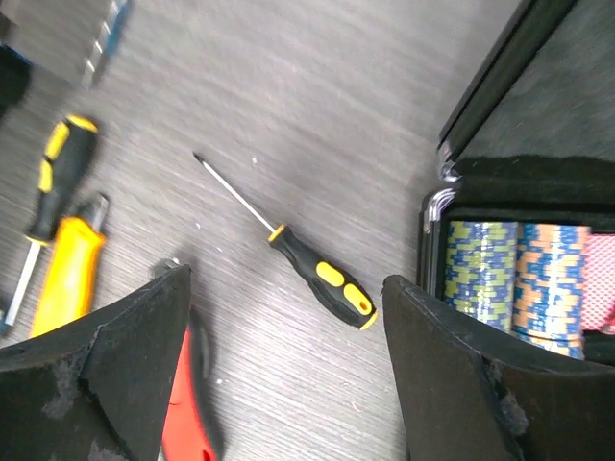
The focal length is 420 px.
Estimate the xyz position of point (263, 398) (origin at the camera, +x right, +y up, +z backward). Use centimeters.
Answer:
(-3.1, -11.6, -28.6)

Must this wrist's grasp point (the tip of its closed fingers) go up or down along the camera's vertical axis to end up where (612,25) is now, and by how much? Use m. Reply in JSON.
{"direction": "up", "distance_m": 0.088}

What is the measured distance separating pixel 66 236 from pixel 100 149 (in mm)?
62

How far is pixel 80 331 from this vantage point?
85 mm

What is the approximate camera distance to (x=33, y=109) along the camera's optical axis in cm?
26.8

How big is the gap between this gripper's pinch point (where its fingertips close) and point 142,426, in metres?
0.066

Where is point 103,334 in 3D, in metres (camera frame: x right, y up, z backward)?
(-0.042, -0.022, -0.084)

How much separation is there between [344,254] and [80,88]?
0.683 ft

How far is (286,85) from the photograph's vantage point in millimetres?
276

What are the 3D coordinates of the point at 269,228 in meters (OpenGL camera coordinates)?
(-0.025, 0.002, -0.272)

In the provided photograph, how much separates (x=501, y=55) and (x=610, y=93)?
0.191ft

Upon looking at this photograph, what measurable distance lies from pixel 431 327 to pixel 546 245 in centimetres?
18.6

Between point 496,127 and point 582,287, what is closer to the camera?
point 496,127

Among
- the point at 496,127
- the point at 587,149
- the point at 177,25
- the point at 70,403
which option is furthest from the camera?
the point at 177,25

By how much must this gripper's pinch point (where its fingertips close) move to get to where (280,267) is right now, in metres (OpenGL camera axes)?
(-0.011, -0.008, -0.133)

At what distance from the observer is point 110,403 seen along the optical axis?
84 mm

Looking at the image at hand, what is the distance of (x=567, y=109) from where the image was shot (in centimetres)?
19.7

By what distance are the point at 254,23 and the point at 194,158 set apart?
0.098m

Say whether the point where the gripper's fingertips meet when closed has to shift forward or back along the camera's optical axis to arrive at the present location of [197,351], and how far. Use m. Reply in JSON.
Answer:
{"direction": "forward", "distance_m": 0.108}

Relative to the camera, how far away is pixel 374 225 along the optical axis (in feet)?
0.930

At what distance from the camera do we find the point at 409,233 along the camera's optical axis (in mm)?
285

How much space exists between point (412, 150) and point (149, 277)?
0.197 metres

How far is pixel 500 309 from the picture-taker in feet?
0.796

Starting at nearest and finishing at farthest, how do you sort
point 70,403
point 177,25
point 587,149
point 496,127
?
point 70,403
point 496,127
point 587,149
point 177,25

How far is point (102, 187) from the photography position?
0.896ft

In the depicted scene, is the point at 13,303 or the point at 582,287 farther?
the point at 13,303
